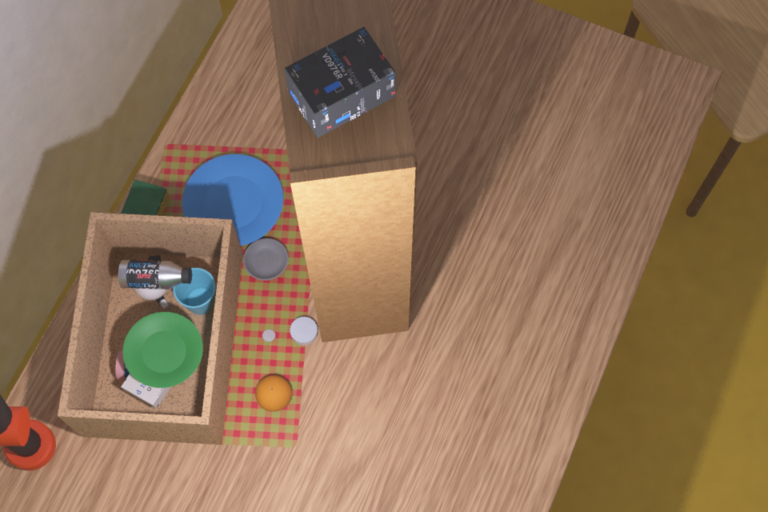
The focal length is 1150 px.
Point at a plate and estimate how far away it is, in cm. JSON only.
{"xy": [162, 350], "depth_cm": 209.6}
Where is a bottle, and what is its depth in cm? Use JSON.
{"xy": [152, 274], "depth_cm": 210.9}
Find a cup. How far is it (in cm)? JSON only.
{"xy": [197, 292], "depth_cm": 222.8}
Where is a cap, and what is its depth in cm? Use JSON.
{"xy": [304, 330], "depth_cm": 218.7}
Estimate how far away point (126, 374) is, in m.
2.129
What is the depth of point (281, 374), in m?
2.175
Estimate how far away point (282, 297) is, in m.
2.230
